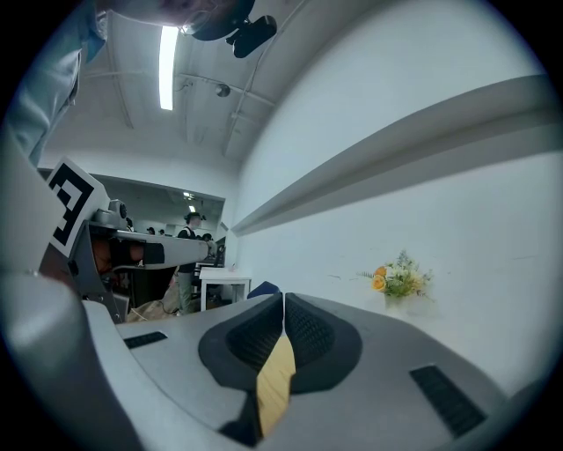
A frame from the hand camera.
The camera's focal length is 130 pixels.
Is the point at x=300, y=267 more distant from the camera than 2 m? Return a boolean.
Answer: False
Work out how far the point at x=256, y=252 is from the camera's viewpoint.
Answer: Approx. 1.55 m
What is the depth value of the point at x=230, y=146?
Answer: Approx. 2.48 m
Distance of the point at x=383, y=176 from the lens?
Answer: Approx. 0.47 m
